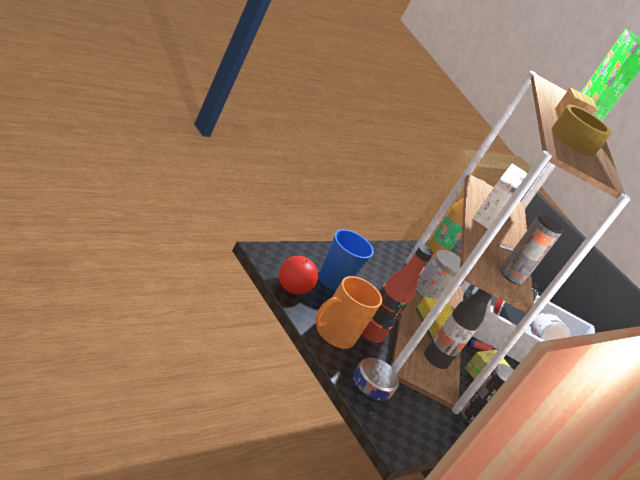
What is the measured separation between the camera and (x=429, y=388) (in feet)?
5.300

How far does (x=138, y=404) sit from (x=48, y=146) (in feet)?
4.027

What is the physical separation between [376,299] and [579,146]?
482 mm

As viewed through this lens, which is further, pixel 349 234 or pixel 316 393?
pixel 316 393

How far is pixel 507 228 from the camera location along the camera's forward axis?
171.6cm

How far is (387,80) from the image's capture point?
537.1 cm

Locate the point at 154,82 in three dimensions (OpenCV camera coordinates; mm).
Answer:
(-779, -742, 3824)

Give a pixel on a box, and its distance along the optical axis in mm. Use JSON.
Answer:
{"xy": [499, 196], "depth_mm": 1634}

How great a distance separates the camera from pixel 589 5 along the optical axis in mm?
4991

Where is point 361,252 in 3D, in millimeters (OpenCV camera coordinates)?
(90, 27, 1767)

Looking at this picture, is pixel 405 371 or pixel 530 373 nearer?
pixel 530 373

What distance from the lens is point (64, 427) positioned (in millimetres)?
2077

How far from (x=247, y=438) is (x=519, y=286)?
110.3cm

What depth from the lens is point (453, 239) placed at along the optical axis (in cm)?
205.1

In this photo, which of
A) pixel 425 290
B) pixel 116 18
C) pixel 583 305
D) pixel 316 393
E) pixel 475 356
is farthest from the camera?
pixel 116 18

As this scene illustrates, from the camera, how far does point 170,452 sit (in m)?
2.167

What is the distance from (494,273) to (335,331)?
0.325 m

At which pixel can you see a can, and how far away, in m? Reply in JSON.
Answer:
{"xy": [531, 249], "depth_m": 1.484}

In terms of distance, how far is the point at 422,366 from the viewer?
65.50 inches
